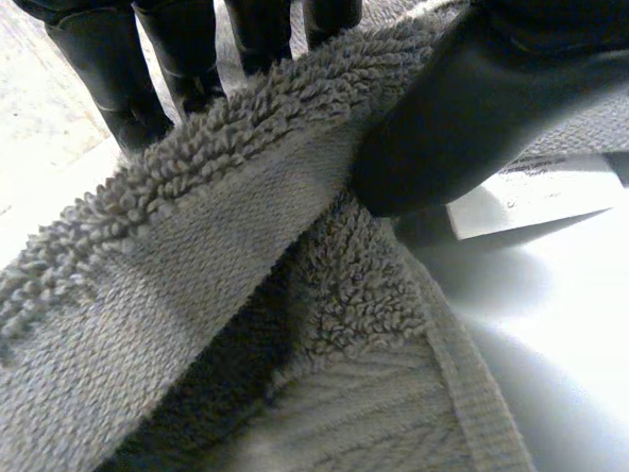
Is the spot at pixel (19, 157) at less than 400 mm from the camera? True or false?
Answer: false
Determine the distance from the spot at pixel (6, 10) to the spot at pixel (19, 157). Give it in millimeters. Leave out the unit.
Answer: 177
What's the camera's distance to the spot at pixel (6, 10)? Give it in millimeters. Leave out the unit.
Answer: 502
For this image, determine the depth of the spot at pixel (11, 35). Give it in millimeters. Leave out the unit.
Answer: 508
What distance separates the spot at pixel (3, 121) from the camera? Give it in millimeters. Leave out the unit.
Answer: 522
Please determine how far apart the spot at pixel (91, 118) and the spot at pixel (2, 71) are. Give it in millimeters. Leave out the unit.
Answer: 109
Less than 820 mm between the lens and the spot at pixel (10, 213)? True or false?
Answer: true
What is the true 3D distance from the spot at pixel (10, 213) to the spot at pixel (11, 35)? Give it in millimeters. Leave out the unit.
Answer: 220
